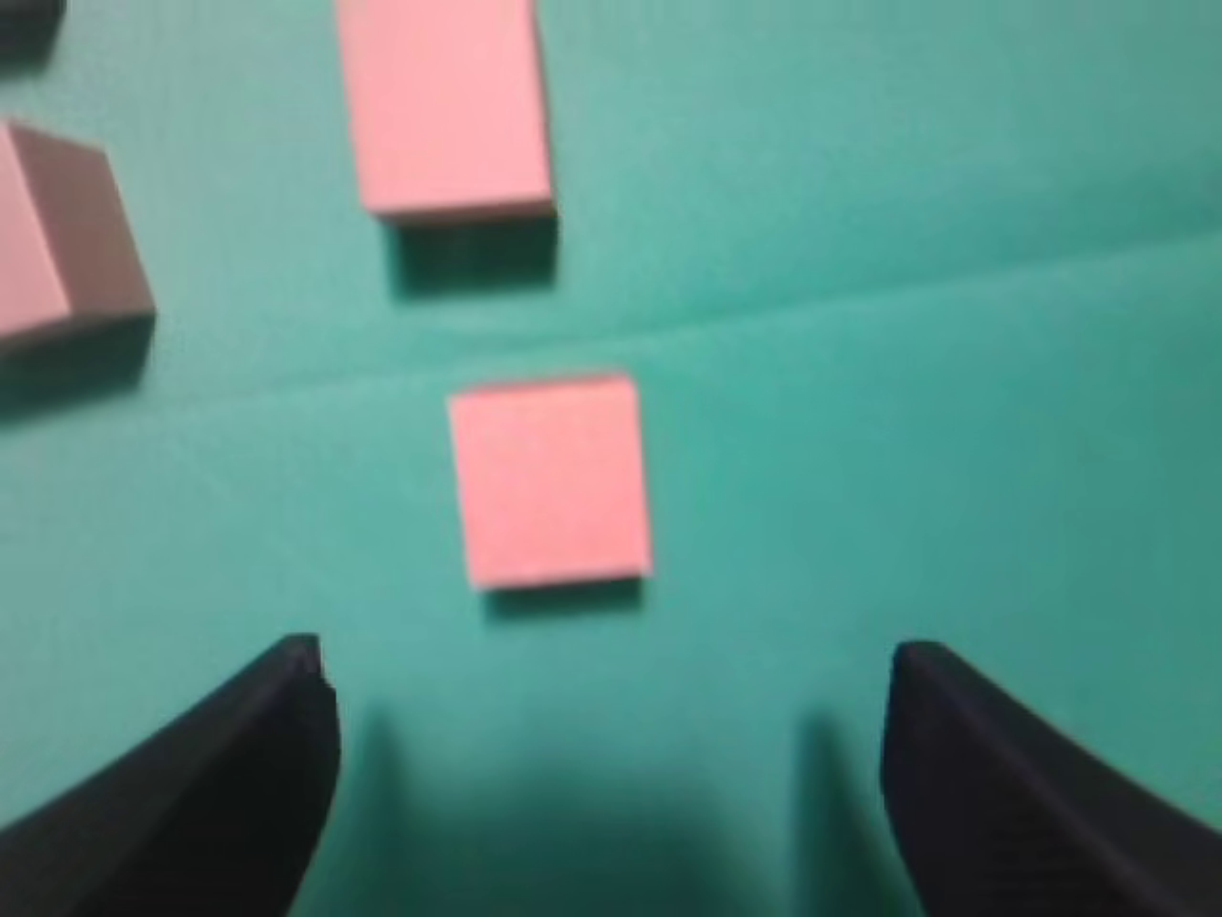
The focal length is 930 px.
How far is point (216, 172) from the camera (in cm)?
17.2
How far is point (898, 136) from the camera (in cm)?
17.8
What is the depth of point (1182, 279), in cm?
18.9
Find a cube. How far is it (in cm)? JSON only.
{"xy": [548, 463], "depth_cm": 15.3}
